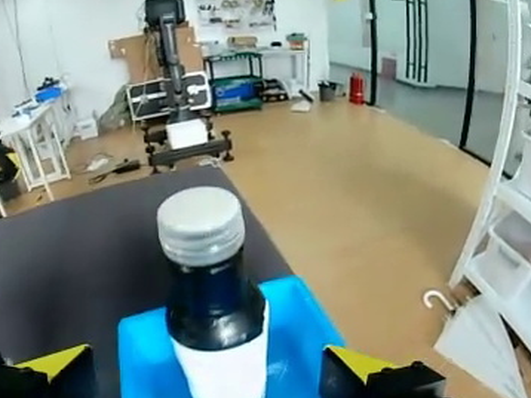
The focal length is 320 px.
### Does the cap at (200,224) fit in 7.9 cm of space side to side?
yes

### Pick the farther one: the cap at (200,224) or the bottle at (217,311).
The bottle is further away.

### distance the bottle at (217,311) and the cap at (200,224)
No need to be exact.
My estimate is 5 cm.

